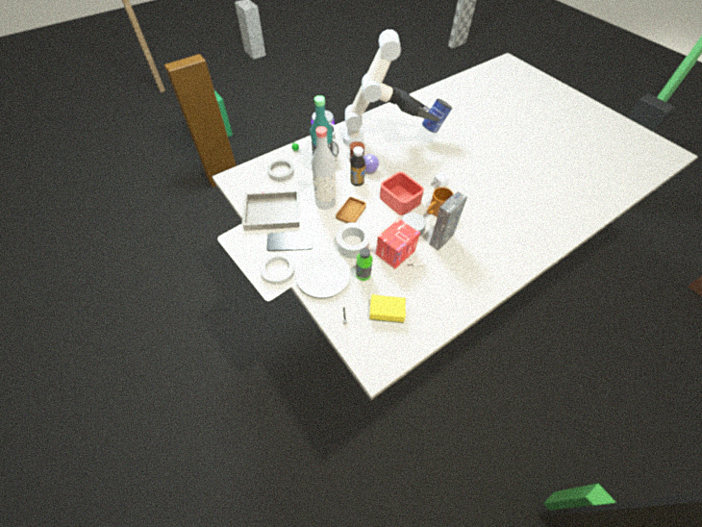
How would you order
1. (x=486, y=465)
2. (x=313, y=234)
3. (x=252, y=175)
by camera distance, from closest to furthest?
(x=313, y=234) → (x=252, y=175) → (x=486, y=465)

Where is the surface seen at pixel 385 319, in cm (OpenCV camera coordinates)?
(9.6, 15.7, 109.6)

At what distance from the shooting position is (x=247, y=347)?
1995mm

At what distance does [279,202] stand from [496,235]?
753 millimetres

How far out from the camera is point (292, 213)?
4.373 ft

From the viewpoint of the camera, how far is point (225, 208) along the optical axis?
254.3 cm

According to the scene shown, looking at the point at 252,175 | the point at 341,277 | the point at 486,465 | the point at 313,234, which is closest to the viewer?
the point at 341,277

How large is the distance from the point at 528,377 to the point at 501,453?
15.80 inches

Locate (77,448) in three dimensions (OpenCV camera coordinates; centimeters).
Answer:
(-121.2, 81.6, 171.5)

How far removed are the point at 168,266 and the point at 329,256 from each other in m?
1.459

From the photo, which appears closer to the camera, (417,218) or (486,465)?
(417,218)

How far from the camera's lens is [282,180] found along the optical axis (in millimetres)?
1420

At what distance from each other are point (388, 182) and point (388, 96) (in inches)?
11.80

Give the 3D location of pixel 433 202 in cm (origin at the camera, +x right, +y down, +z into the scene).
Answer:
(27.2, -20.5, 128.2)

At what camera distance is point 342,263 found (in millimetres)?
1200

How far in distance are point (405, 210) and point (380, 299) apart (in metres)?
0.370

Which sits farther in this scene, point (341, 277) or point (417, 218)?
point (417, 218)

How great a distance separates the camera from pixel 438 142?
1566mm

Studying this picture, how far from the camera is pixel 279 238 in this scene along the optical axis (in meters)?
1.260

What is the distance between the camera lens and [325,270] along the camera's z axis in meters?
1.197

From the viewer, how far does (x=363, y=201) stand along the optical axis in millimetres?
1350

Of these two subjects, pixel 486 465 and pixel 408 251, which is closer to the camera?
pixel 408 251

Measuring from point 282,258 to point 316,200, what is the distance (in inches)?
9.91
